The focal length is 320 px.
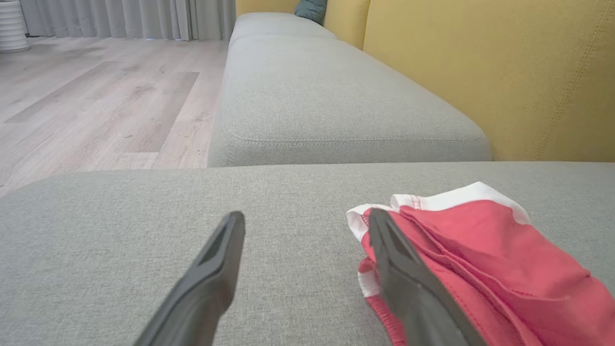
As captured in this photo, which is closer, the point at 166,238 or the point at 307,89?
the point at 166,238

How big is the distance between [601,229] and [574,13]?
1.402 feet

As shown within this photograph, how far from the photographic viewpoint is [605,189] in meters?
0.379

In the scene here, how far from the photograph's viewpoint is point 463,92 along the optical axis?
2.596ft

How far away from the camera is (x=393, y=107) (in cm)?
65.5

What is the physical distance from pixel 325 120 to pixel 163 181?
0.326m

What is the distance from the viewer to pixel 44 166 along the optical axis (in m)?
1.039

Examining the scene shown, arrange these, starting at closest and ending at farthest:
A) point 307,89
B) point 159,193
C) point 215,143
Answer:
1. point 159,193
2. point 215,143
3. point 307,89

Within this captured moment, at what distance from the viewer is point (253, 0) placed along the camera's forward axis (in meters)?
2.515

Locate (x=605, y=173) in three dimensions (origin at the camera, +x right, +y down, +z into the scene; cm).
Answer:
(42.2, 0.0, 43.4)

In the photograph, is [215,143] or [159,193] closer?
[159,193]

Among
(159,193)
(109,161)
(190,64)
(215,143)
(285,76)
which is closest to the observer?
(159,193)

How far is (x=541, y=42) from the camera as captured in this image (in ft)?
1.910

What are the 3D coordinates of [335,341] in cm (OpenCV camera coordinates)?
(1.7, 10.3, 18.6)

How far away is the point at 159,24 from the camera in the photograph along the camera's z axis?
3261 mm

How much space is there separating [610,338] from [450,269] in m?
0.101

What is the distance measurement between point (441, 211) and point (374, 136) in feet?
1.254

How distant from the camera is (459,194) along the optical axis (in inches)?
8.81

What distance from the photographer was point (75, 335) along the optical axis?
181 mm

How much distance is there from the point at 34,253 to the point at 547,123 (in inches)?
30.27

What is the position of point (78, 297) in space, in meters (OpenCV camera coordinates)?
(-0.158, 0.086, 0.206)

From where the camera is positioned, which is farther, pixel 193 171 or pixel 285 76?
pixel 285 76

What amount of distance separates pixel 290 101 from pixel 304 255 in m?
0.448
